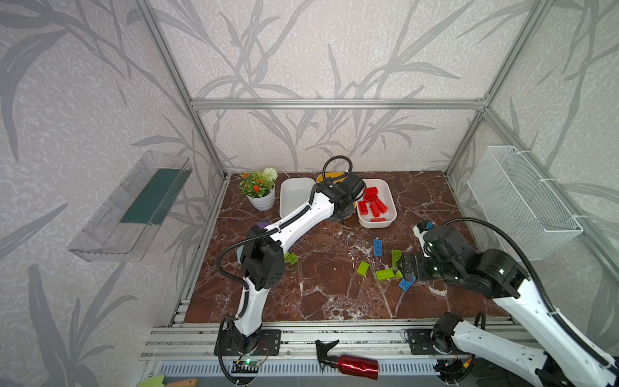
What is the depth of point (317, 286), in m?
0.865
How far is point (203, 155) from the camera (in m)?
1.104
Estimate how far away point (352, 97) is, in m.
0.967
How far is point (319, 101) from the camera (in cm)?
95.8
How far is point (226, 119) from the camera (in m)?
1.032
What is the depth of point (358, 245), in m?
0.970
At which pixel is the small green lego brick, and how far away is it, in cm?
(362, 269), 89.5 cm
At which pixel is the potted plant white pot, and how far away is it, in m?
(259, 186), 0.976 m
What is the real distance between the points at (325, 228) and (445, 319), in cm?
53.4
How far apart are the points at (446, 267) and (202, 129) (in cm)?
104.9
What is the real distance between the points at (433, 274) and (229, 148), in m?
1.016
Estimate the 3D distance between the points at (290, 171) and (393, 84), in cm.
64.1
